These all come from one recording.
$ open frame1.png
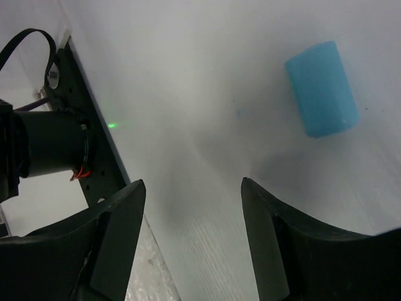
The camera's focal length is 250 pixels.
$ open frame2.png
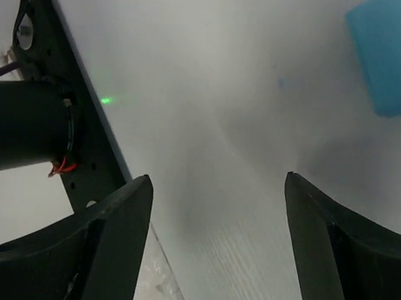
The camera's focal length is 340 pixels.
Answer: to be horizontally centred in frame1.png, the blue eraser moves left.
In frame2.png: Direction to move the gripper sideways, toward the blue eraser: right.
